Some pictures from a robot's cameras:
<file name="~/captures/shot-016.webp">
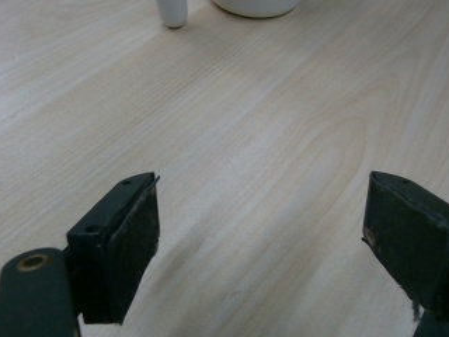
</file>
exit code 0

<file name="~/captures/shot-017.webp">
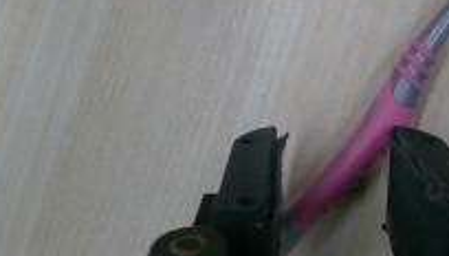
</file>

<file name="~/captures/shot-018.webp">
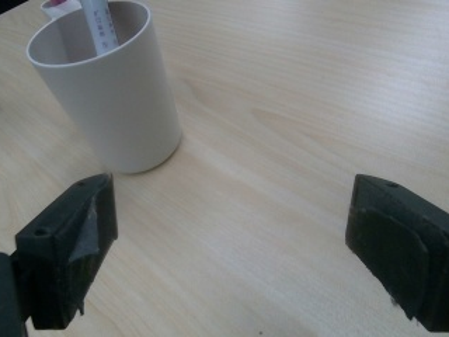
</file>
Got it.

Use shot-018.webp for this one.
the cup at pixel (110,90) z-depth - 170 mm.
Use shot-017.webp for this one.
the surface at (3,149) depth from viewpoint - 144 mm.
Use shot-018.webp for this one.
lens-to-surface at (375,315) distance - 154 mm.
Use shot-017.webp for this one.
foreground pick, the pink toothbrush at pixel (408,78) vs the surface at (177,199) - The pink toothbrush at pixel (408,78).
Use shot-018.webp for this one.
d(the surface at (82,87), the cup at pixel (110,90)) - 15 mm.
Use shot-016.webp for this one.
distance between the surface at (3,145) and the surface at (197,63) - 106 mm.
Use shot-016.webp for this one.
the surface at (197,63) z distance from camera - 179 mm.
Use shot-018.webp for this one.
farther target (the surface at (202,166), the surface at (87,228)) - The surface at (202,166).
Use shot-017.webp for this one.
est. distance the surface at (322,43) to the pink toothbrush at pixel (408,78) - 24 mm.
